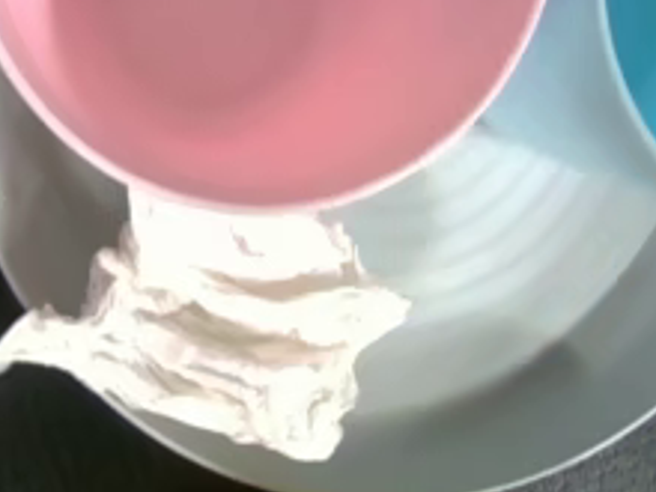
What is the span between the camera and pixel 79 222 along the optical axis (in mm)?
196

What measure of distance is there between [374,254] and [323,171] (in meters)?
0.085

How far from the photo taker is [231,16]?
0.210m

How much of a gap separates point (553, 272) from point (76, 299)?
0.367ft

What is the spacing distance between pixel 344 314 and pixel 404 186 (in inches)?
1.71

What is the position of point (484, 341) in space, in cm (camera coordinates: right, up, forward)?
(3.7, -2.3, 23.3)

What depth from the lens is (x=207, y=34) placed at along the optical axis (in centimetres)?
20.9

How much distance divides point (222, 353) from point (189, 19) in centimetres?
7.3

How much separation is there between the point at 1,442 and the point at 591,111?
14.4 centimetres

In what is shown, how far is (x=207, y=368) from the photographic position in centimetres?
18.4

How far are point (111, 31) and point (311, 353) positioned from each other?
7.8 cm

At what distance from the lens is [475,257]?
230 mm

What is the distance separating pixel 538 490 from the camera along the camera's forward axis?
9.51 inches

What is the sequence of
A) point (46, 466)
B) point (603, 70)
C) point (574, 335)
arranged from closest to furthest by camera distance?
point (603, 70), point (46, 466), point (574, 335)

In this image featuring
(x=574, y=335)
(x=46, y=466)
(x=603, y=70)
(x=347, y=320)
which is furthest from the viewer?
(x=574, y=335)

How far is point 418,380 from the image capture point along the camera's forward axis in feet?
0.753

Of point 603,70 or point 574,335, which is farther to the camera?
point 574,335

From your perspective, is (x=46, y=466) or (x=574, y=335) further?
(x=574, y=335)

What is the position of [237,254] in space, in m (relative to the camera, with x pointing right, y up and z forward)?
(-0.018, -0.002, 0.190)

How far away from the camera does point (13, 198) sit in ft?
0.623

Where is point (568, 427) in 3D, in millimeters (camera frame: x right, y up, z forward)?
(54, -41, 222)

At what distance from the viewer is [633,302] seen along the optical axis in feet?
0.767
